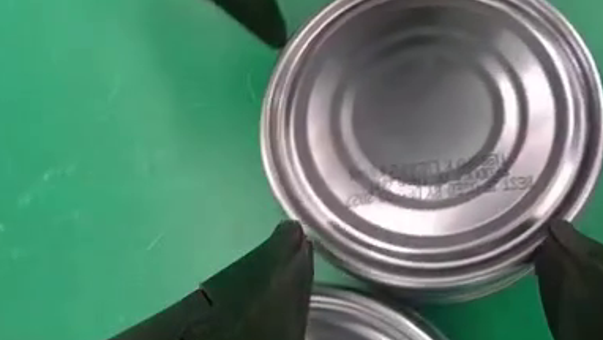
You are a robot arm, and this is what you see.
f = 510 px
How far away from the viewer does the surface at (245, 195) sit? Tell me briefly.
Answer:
The distance from the camera to the surface at (245, 195) is 15.8 cm.
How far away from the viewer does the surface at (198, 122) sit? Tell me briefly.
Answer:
The distance from the camera to the surface at (198, 122) is 16.9 cm.
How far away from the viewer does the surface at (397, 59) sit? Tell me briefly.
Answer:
The distance from the camera to the surface at (397, 59) is 11.5 cm.
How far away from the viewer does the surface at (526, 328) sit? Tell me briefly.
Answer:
The distance from the camera to the surface at (526, 328) is 12.7 cm.
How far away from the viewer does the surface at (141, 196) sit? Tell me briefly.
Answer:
The distance from the camera to the surface at (141, 196) is 16.6 cm.
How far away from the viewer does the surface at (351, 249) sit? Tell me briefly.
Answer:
The distance from the camera to the surface at (351, 249) is 10.5 cm.
